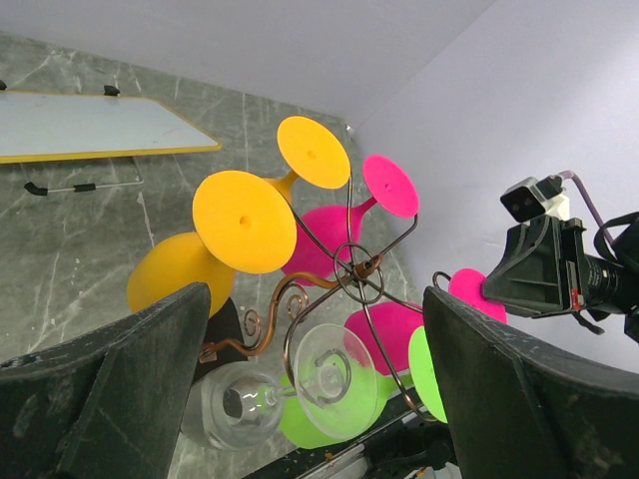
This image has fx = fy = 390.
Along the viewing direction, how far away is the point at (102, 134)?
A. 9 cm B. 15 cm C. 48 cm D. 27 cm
C
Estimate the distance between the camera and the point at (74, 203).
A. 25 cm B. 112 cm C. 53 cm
C
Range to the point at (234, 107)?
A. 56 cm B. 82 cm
B
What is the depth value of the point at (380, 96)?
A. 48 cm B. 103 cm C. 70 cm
B
